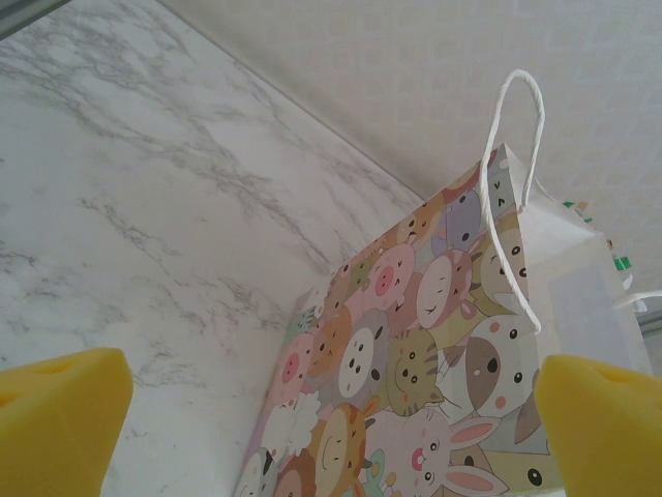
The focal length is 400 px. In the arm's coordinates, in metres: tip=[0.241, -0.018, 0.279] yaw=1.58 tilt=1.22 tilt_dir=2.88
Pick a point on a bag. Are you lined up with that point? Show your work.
Bag: at (400, 393)
Going straight down, the gripper lands at: (102, 471)
Gap right in the picture ≈ 0.110 m
Gap up in the picture ≈ 0.034 m
Picture right, in the arm's axes = (cos(yaw), sin(yaw)) = (cos(1.58), sin(1.58)) = (-0.009, 1.000)
Picture up, in the arm's axes = (-sin(yaw), cos(yaw)) = (-1.000, -0.009)
Move = gap right * picture right + gap up * picture up = 0.110 * (-0.009, 1.000) + 0.034 * (-1.000, -0.009) = (-0.035, 0.110) m
Goal = tip + move = (0.241, -0.018) + (-0.035, 0.110) = (0.206, 0.092) m
Distance to move = sqrt((-0.035)^2 + 0.110^2) = 0.115 m
Lined up (within 0.02 m)? 0.115 >= 0.02, so no
